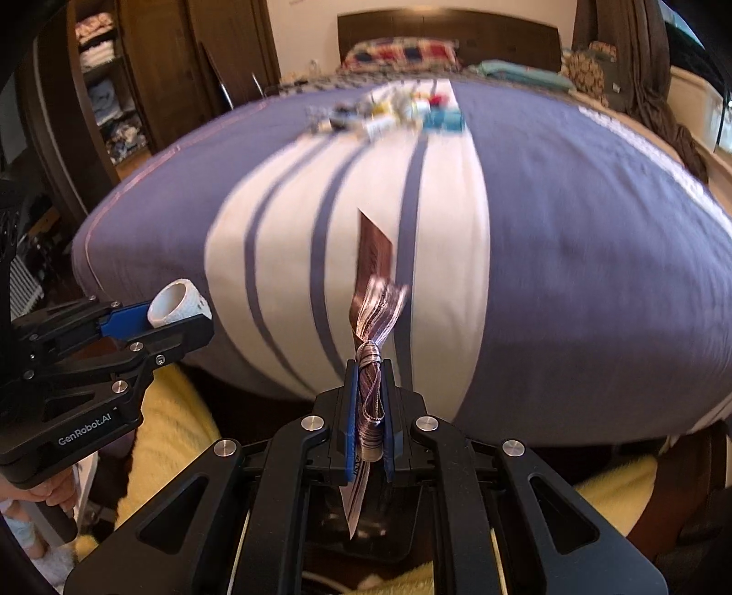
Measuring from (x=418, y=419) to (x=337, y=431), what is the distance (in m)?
0.024

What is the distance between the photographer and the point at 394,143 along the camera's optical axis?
23.8 centimetres

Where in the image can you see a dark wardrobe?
(151, 77)

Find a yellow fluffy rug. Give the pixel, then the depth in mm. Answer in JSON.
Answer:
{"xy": [174, 425], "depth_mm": 382}

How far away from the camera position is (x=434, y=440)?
0.068 metres

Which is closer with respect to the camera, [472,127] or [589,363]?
[589,363]

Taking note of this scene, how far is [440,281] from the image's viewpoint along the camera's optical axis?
0.150 m

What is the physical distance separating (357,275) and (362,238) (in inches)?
0.88

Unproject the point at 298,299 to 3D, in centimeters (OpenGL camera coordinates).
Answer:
(-4.3, 0.2, -17.8)

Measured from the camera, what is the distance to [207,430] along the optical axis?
0.432m

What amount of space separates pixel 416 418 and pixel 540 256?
119 mm

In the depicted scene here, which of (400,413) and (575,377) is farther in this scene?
(575,377)

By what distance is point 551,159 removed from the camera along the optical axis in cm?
18.7

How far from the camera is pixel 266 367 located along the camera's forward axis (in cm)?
26.0

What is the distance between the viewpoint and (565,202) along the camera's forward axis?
0.482 ft

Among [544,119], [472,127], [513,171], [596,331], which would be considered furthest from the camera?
[544,119]

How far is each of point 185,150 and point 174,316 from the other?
0.549 meters

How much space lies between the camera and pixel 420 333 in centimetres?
16.0

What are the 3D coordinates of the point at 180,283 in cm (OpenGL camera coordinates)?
(-10.5, 1.0, -13.5)

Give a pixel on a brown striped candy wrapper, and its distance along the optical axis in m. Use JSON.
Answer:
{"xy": [375, 311], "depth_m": 0.138}
